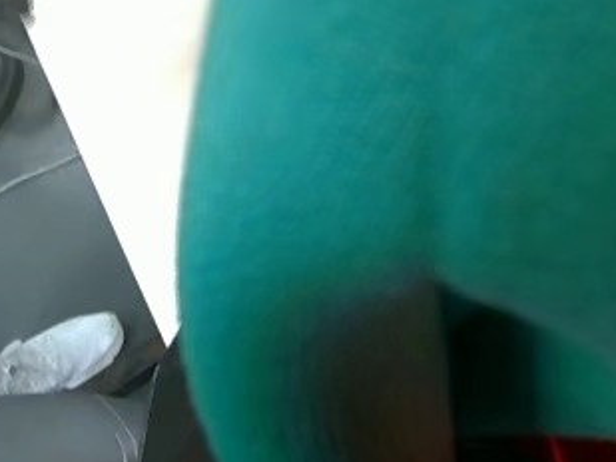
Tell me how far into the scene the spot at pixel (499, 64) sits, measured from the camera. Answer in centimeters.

4.7

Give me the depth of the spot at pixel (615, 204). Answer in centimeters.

4.9

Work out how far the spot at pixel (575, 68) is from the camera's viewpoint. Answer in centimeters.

4.7

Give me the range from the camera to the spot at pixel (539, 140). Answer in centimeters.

4.8

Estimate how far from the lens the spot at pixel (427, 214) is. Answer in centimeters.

5.0

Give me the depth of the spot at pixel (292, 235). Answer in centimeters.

4.9

